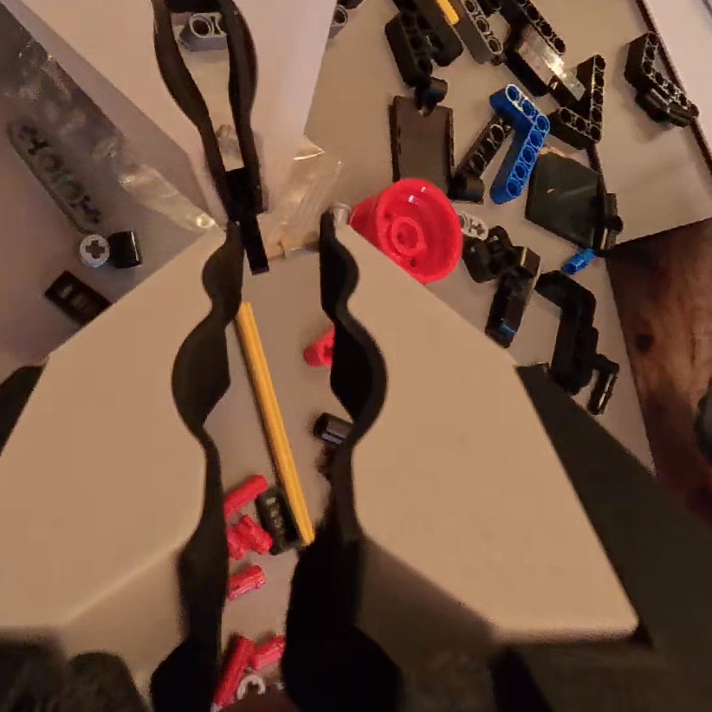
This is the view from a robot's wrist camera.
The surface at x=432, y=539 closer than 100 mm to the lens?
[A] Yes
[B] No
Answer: [A]
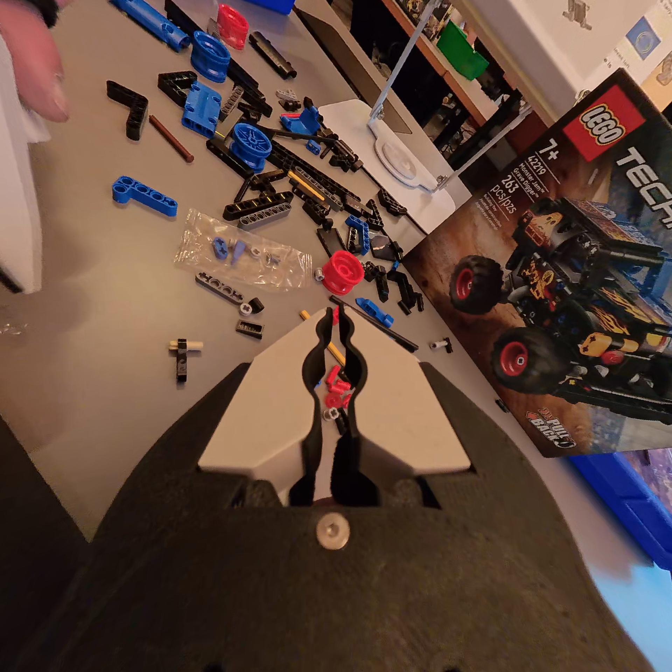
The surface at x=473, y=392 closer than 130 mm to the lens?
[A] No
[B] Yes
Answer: [A]
